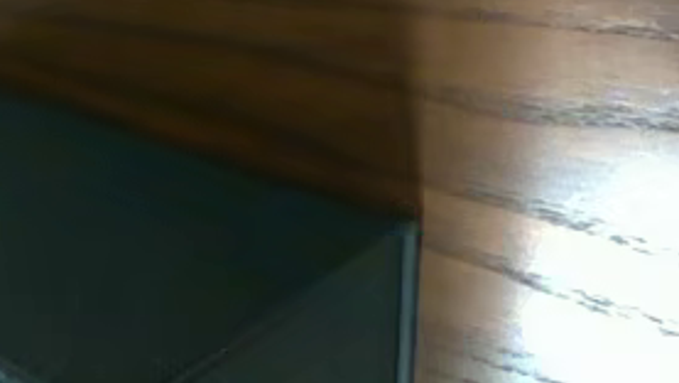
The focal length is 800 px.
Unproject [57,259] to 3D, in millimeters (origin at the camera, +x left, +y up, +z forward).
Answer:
(51, -12, 145)

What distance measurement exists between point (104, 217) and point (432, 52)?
7.2 cm

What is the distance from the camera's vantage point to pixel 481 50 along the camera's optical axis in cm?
14.1

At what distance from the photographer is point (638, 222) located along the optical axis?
13.4cm

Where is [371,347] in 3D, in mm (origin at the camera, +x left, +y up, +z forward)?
(-7, -31, 158)

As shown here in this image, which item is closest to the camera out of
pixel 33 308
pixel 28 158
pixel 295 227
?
pixel 33 308

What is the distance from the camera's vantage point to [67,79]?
0.217 m

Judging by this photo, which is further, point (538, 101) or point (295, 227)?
point (295, 227)

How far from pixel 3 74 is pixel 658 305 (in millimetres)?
189

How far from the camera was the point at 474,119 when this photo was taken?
5.77 inches

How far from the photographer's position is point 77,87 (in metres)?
0.215

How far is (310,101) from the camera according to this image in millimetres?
168

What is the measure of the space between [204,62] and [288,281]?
66 mm

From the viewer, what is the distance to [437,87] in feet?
0.488

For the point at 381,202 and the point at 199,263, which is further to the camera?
the point at 381,202

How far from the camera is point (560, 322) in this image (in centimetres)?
15.0

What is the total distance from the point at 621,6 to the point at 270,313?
0.075 m

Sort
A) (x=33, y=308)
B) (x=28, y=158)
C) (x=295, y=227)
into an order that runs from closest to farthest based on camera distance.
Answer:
1. (x=33, y=308)
2. (x=295, y=227)
3. (x=28, y=158)

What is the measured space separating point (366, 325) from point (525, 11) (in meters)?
0.066

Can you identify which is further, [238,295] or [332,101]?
[332,101]

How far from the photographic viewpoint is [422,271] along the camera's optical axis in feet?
0.545

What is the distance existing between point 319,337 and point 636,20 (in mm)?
75

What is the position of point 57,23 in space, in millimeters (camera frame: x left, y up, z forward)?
(73, 44, 211)
